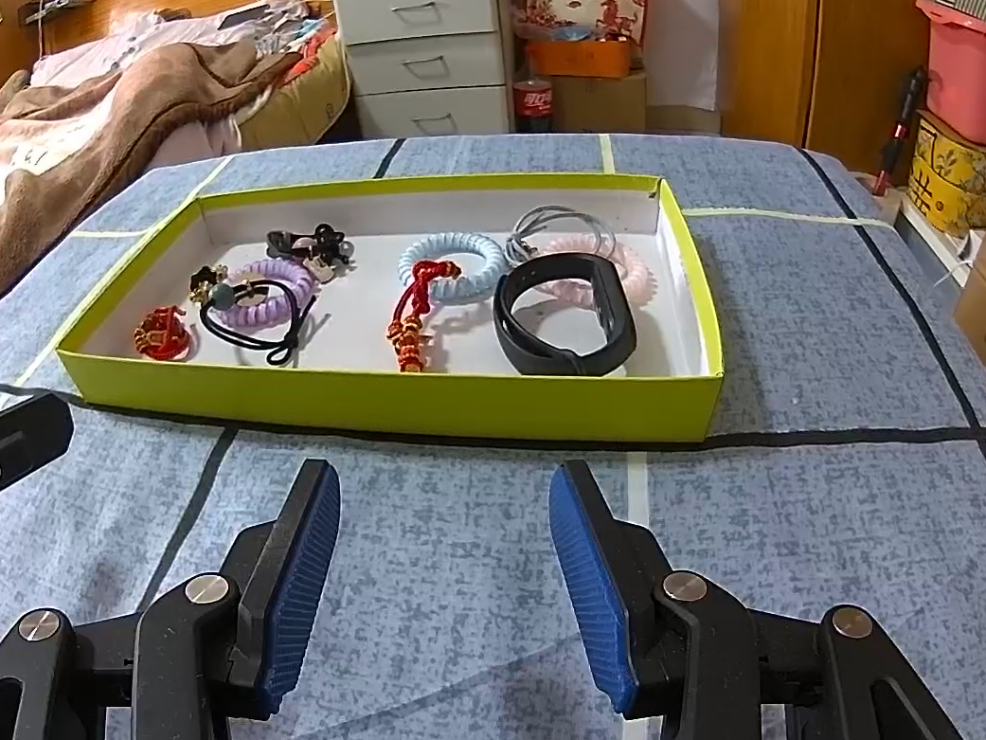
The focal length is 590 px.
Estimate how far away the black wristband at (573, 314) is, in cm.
23.1
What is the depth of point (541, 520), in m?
0.179
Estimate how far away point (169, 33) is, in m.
1.472
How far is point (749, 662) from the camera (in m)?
0.058
